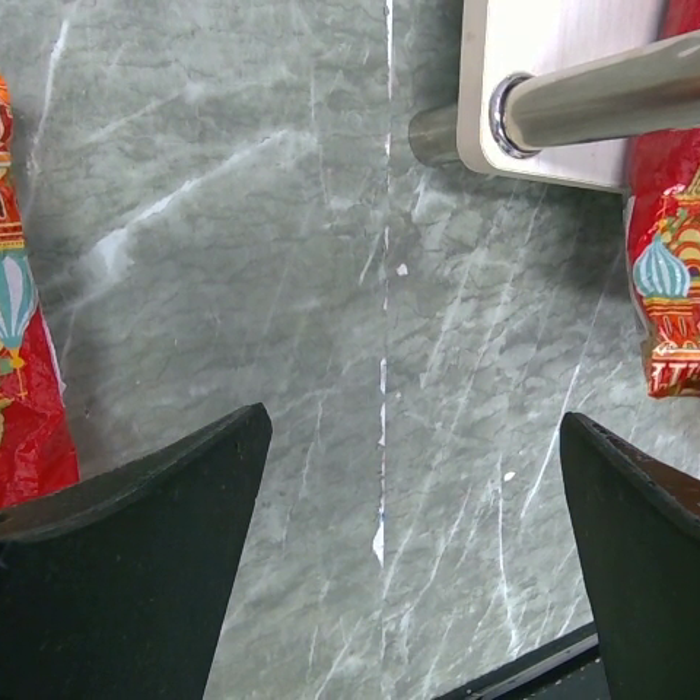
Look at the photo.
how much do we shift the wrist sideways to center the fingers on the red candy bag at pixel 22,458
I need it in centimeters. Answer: 11.4 cm left
